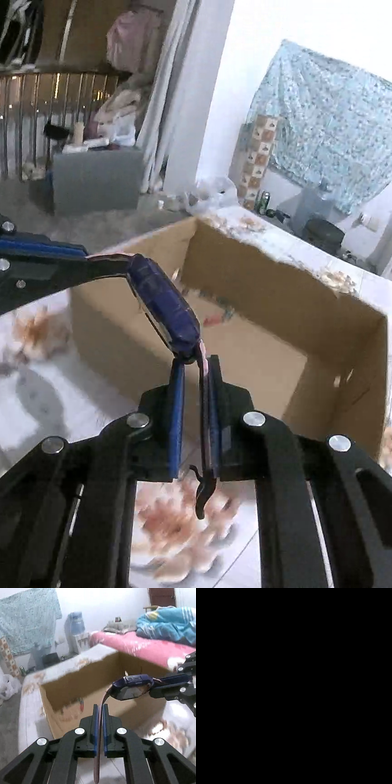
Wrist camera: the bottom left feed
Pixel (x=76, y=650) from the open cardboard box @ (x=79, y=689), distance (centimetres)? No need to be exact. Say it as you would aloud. One hundred ninety-two centimetres
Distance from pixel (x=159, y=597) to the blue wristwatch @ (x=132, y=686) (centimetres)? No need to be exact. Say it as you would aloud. Three hundred thirty-two centimetres
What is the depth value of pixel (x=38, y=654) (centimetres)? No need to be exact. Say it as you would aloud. One hundred eighty-six centimetres
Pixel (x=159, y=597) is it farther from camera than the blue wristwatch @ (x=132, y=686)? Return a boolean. True
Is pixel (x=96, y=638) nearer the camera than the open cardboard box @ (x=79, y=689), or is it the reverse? The open cardboard box @ (x=79, y=689)
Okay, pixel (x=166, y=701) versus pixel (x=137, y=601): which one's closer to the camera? Pixel (x=166, y=701)
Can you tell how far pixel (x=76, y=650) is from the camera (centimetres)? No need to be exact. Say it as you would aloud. Two hundred seventeen centimetres
